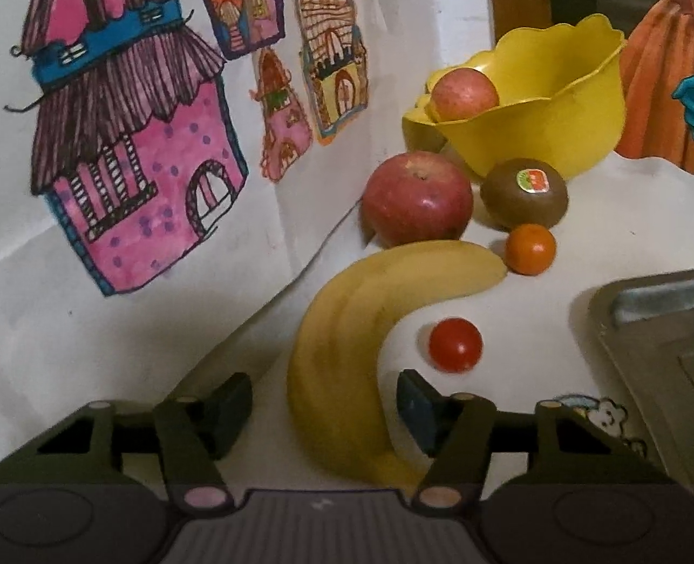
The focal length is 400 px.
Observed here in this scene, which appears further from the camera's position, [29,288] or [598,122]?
[598,122]

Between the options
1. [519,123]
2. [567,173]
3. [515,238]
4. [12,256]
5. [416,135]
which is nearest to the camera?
[12,256]

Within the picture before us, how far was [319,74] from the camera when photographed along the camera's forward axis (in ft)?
0.621

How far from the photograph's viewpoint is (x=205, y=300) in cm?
13.6

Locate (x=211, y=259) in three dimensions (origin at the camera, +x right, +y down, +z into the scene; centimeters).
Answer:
(-4.8, -0.8, 13.7)

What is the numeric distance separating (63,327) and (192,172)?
0.218 feet

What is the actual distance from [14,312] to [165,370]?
0.056m

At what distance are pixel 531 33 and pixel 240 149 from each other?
37.7 cm

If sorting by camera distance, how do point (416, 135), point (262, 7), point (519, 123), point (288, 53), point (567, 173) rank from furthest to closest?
point (416, 135) → point (567, 173) → point (519, 123) → point (288, 53) → point (262, 7)

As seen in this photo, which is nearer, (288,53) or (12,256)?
(12,256)

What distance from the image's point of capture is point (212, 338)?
0.141 meters

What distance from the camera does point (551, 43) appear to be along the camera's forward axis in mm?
324

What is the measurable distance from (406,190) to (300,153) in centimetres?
7.0

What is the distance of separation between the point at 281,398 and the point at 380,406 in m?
0.047

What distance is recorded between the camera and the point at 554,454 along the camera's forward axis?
6.8 centimetres

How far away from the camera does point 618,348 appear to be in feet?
0.521

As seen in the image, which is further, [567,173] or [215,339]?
[567,173]

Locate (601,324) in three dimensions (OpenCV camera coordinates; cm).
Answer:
(12.7, 2.1, 16.9)

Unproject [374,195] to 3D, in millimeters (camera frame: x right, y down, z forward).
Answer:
(17, -52, 235)

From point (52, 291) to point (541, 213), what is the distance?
10.41 inches

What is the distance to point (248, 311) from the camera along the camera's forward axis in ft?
0.517

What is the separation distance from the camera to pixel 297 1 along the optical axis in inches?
6.35

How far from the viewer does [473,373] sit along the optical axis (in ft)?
0.571
